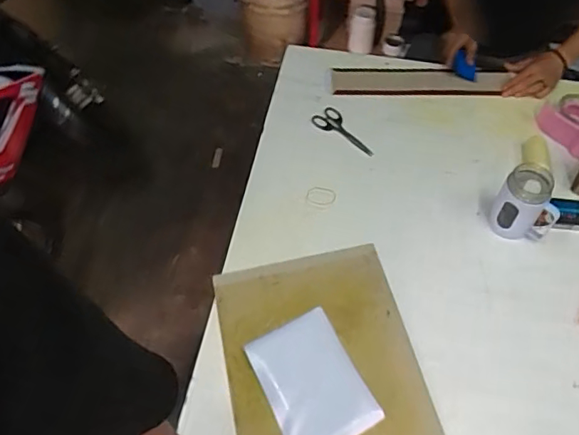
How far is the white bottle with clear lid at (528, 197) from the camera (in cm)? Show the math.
Edge pixels: (523, 164), (523, 238)
Real size across the line of sight ≈ 13.1 cm
Size in pixels = 238 - 164 = 74 px
Focal length ≈ 520 px
Depth = focal length * real size / size in pixels = 520 * 13.1 / 74 = 92.1 cm
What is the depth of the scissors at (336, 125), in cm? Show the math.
Edge pixels: (310, 119), (373, 154)
Real size across the line of sight ≈ 15.0 cm
Size in pixels = sqrt((373 - 310)^2 + (154 - 119)^2) = 72 px
Depth = focal length * real size / size in pixels = 520 * 15.0 / 72 = 108.3 cm
